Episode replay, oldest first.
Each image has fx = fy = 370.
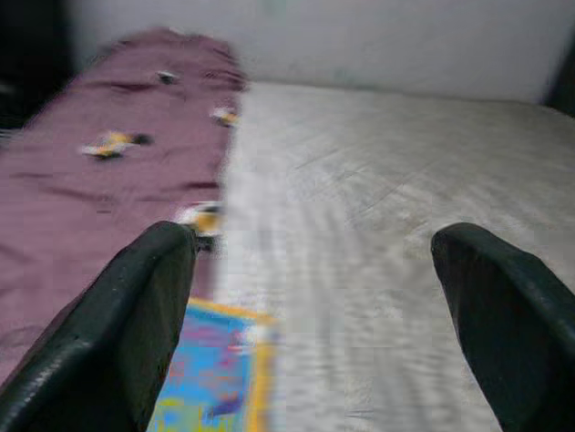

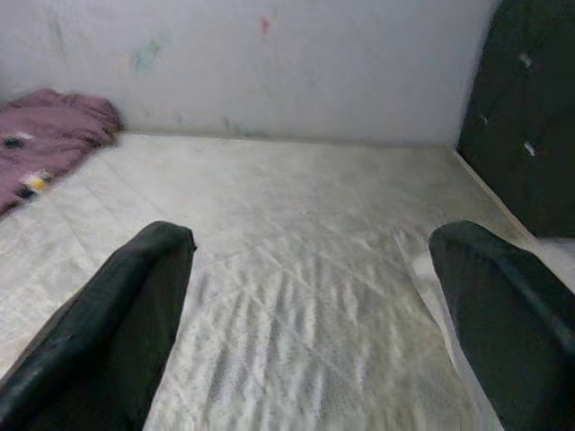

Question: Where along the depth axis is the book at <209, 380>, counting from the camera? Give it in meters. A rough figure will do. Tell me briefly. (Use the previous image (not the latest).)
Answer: About 0.36 m from the camera.

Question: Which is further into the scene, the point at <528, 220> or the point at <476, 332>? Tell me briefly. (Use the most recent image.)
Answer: The point at <528, 220>, I'd say.

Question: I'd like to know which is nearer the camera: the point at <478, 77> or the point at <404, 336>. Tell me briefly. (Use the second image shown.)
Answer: The point at <404, 336>.

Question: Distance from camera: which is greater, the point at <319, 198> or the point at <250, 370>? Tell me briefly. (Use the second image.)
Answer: The point at <319, 198> sits farther back.

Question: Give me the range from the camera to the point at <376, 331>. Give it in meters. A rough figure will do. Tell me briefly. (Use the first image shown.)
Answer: The depth is 0.45 m.

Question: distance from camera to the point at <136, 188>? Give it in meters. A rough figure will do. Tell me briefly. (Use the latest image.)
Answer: 1.00 m or so.

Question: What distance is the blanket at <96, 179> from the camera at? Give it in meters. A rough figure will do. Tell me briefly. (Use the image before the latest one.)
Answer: It's 0.65 m away.

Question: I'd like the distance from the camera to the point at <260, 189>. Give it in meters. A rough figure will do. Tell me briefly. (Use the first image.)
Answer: Estimated at 0.71 m.

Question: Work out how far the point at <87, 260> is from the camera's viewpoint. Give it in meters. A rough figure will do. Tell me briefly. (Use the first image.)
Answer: Roughly 0.48 m.

